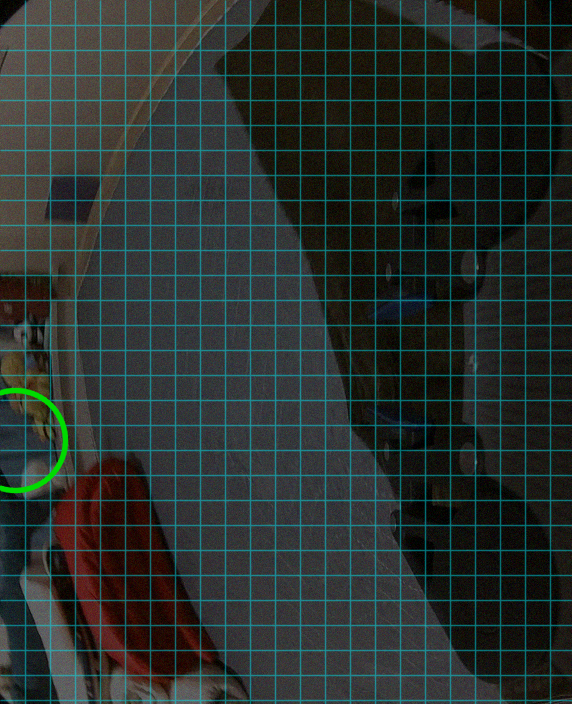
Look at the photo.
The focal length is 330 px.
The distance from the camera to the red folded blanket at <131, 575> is 54.1 centimetres.
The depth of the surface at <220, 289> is 43.0 centimetres.
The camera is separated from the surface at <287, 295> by 34.6 centimetres.
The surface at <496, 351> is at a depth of 5.4 centimetres.
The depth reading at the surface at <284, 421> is 35.9 centimetres.
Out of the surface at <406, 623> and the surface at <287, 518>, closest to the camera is the surface at <406, 623>.
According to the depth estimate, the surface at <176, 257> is 52.1 centimetres from the camera.
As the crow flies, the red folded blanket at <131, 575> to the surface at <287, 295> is 67.0 centimetres.
